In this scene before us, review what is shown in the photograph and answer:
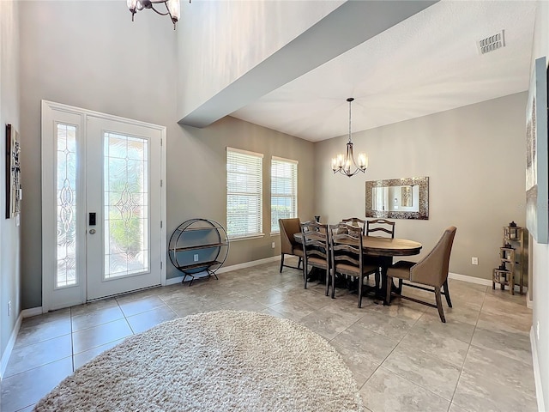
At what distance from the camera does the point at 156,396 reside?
5.09 ft

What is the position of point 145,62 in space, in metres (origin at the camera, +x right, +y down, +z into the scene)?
(-1.94, -2.16, 3.51)

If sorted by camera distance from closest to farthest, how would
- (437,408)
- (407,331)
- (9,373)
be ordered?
(437,408) → (9,373) → (407,331)

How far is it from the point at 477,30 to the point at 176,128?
394 cm

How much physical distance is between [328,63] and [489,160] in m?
3.10

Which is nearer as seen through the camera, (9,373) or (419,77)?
(9,373)

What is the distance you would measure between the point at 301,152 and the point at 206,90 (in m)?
3.30

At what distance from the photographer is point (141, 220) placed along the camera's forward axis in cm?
351

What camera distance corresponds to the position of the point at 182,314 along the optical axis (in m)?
2.76

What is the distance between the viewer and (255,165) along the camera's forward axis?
16.5 feet

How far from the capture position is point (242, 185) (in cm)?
481

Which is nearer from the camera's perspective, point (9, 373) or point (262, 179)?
point (9, 373)

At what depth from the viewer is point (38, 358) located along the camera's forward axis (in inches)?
78.0

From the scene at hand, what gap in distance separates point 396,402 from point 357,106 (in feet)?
13.0

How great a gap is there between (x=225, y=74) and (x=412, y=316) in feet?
11.7

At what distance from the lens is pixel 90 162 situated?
9.99 ft

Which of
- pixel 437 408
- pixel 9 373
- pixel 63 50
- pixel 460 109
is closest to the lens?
pixel 437 408

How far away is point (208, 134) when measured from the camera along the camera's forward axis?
425cm

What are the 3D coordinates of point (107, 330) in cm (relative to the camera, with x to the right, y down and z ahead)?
(-172, 128, 241)

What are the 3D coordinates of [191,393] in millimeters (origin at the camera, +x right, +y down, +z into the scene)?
(-560, 1268, 1583)

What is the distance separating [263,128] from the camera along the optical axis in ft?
17.0

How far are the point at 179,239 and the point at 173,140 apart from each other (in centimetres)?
164

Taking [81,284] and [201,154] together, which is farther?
[201,154]
